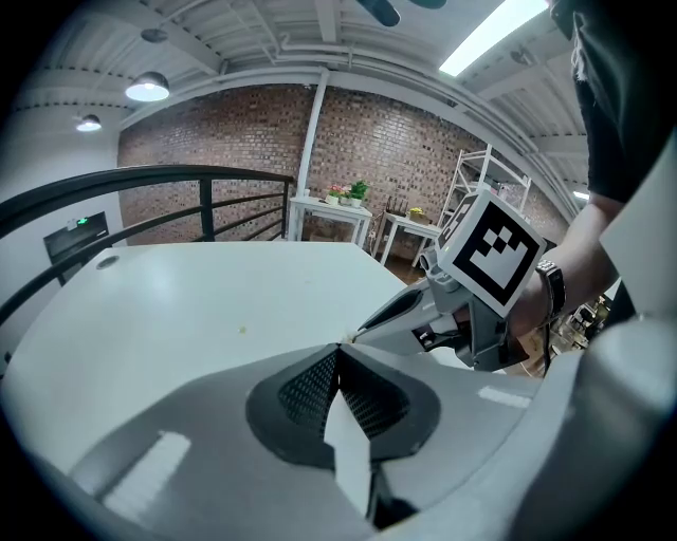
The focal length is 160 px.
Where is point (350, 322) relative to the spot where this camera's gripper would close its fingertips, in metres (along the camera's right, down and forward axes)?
(0.009, 0.033, 0.119)

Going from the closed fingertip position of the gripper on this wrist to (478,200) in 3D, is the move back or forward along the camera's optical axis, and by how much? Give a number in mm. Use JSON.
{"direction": "back", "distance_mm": 28}

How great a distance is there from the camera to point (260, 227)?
245.7cm

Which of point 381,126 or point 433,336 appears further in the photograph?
point 381,126

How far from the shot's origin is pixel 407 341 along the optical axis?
12.9 cm

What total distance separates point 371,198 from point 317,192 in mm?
788

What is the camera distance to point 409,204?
2.21 m

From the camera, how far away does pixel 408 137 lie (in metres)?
1.78

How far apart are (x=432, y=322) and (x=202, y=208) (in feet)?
3.68

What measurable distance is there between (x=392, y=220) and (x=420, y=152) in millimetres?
1173

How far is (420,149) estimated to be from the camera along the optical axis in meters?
1.84

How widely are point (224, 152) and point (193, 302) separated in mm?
2954

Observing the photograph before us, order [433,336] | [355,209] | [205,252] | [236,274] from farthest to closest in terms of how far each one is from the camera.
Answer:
[355,209] → [205,252] → [236,274] → [433,336]

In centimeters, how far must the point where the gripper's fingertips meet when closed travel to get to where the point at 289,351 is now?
10.1

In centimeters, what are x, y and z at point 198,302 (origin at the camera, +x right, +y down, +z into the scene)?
(-21.1, 5.7, 19.1)

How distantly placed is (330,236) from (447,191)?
197.2 cm

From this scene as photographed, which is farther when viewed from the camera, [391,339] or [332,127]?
[332,127]

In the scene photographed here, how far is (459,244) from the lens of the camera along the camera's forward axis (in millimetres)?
92

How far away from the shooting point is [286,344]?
0.17m

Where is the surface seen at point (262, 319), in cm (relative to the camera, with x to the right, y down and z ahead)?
(-10.4, 7.5, 20.0)

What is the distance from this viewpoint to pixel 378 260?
2.42 meters

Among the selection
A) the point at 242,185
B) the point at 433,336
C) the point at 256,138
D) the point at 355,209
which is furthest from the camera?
the point at 242,185

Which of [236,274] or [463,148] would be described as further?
[463,148]

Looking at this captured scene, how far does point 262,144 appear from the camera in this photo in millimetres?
1871

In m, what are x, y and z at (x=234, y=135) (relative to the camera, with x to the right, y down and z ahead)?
(-1.603, -1.981, 1.775)

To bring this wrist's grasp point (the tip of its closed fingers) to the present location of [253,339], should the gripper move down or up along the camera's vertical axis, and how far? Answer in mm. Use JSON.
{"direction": "down", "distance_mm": 38}

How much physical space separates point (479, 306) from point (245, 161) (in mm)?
2901
